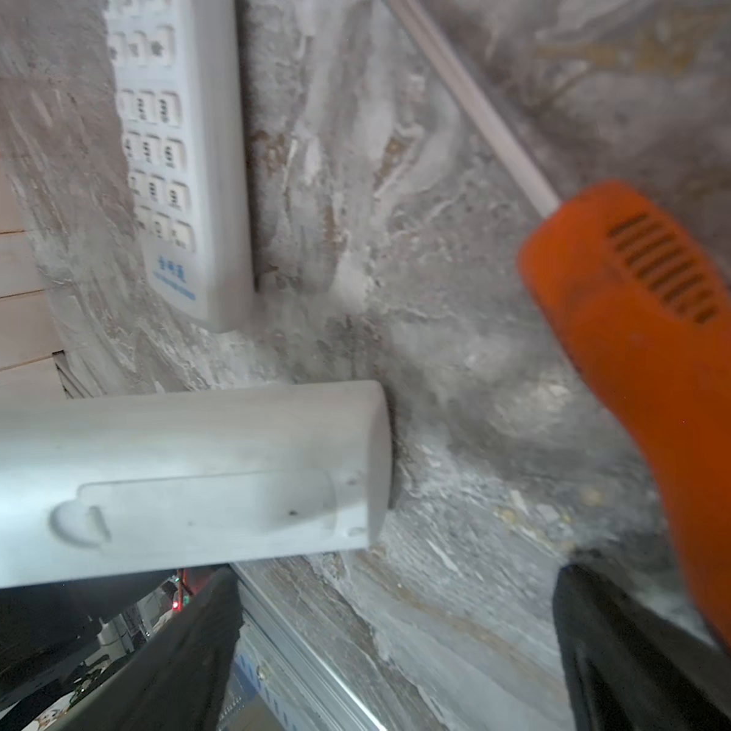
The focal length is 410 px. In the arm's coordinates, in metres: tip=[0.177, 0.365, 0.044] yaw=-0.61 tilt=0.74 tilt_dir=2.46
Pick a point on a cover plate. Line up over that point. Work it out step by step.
Cover plate: at (209, 506)
Where the gripper would land: (459, 517)
Offset right in the image ≈ -0.040 m
Offset up in the image ≈ 0.014 m
Image right, in the arm's axes = (cos(yaw), sin(yaw)) = (cos(-0.61), sin(-0.61)) = (0.820, -0.573)
Image up, in the arm's axes = (-sin(yaw), cos(yaw)) = (0.573, 0.820)
Move = offset right * image right + offset up * image up = -0.040 * (0.820, -0.573) + 0.014 * (0.573, 0.820) = (-0.025, 0.034) m
New position = tip + move = (0.177, 0.365) + (-0.025, 0.034) = (0.152, 0.399) m
Length of the move = sqrt((-0.025)^2 + 0.034^2) = 0.042 m
Already lined up (within 0.02 m)? 0.042 >= 0.02, so no
